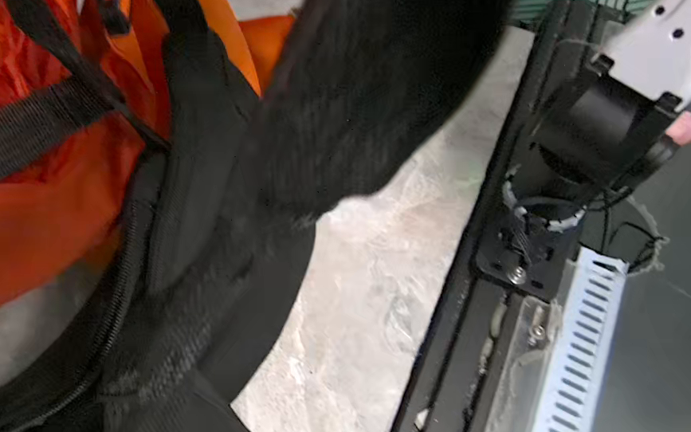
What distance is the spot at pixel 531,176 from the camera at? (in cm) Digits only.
54.5
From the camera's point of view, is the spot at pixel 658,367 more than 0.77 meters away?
nope
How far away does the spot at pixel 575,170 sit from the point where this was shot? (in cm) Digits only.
50.6
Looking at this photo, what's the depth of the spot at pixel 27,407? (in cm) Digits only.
27.6
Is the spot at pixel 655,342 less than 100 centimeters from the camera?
yep
